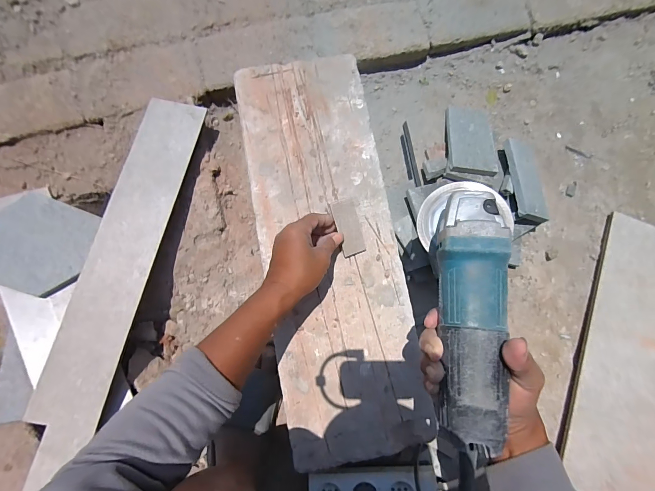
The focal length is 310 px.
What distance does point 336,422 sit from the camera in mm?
414

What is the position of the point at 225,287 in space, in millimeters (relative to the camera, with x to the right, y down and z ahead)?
(-177, 73, 540)

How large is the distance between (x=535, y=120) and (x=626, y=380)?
486 millimetres

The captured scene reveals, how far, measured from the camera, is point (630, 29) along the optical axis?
654 millimetres

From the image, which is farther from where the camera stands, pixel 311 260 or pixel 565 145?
pixel 565 145

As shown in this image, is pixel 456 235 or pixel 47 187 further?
pixel 47 187

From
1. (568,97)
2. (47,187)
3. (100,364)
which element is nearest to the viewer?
(100,364)

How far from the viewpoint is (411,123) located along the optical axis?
600mm

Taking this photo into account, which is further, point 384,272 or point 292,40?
point 292,40

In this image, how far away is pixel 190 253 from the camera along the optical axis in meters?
0.538

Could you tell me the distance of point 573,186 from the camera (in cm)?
58.6

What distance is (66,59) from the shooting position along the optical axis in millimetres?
557

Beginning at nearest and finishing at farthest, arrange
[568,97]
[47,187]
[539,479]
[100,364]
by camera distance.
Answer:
1. [539,479]
2. [100,364]
3. [47,187]
4. [568,97]

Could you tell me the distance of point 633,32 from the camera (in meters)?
0.655

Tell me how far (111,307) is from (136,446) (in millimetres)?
279

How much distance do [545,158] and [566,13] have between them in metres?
0.300

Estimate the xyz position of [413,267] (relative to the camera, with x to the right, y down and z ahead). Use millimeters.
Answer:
(144, 37, 514)

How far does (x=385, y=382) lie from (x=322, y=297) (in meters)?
0.144

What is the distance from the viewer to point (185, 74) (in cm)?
55.1

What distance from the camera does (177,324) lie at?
529mm

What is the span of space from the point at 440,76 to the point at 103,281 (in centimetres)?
69.7

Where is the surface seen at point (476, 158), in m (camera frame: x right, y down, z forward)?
(0.258, -0.150, 0.537)

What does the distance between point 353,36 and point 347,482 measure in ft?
2.430
